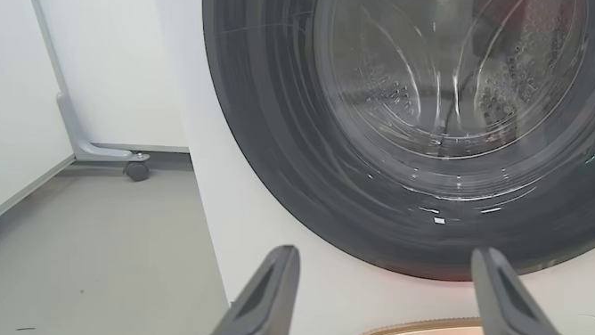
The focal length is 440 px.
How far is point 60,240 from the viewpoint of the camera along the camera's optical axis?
40.30 inches

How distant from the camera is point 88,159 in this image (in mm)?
1261

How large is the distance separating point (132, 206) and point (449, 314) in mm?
851

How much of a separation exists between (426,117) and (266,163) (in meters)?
0.171

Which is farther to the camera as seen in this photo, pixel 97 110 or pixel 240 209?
pixel 97 110

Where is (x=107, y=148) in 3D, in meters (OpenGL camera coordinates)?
(-0.484, 0.043, -1.276)

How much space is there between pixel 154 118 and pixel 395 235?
2.881 ft

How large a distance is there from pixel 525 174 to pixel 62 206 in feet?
3.583

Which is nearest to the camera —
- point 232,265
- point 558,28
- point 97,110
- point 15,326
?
point 558,28

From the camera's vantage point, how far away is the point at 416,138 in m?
0.460

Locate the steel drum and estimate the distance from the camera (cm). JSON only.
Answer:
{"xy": [525, 61], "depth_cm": 40.2}

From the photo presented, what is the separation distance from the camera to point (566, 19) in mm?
369

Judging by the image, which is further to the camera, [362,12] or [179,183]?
[179,183]

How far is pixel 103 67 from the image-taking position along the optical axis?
1148mm

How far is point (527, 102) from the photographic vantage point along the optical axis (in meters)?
0.416

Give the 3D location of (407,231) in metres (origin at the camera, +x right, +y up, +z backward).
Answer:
(0.115, -0.067, -0.443)

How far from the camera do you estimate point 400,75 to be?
44.1 centimetres

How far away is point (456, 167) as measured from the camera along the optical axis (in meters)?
0.461
